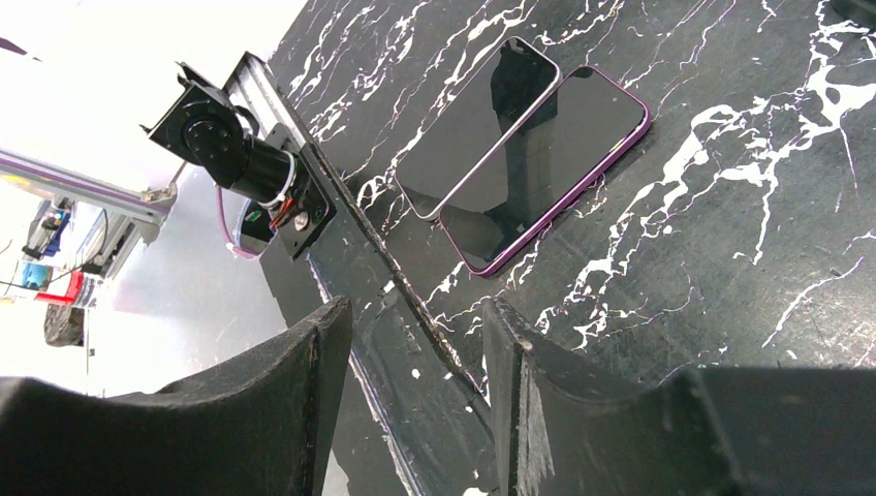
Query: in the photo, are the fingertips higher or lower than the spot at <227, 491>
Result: higher
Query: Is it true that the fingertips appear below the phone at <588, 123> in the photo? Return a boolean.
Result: true
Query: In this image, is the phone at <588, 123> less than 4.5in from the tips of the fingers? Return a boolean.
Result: false
